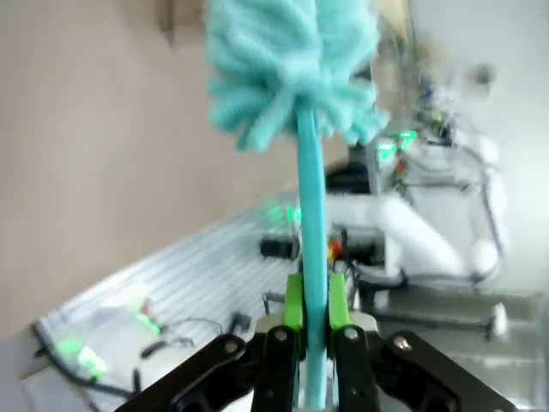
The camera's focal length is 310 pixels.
Query: Which one is closer to the lens, point (x=524, y=162) or point (x=16, y=300), in this image? Use a full sentence.
Result: Comparing point (x=524, y=162) and point (x=16, y=300), the smaller distance from the camera belongs to point (x=16, y=300).
Query: Estimate, in the real 3D scene, the distance from point (x=523, y=119) to point (x=252, y=156). (in meters) A rough figure will do. Use a full sentence.
Result: In the real scene, point (x=523, y=119) and point (x=252, y=156) are separated by 3.3 meters, point to point.
Query: depth of point (x=252, y=156)
(in meters) A rough figure will do. Use a full sentence.
Result: Seen from the camera, point (x=252, y=156) lies at a depth of 0.7 meters.
Query: Give the depth of point (x=523, y=119) relative to the camera. (in meters) A rough figure will do. Use a full sentence.
Result: Point (x=523, y=119) is at a depth of 2.5 meters.
Query: Estimate the camera's range to point (x=437, y=15). (in meters) A rough figure will do. Use a full sentence.
Result: From the viewpoint of this photo, point (x=437, y=15) is 2.6 meters away.
Query: What distance is there between point (x=437, y=15) and point (x=524, y=162)? (in meters) A rough figure will do. Use a full sentence.
Result: Point (x=524, y=162) lies at a distance from point (x=437, y=15) of about 1.9 meters.
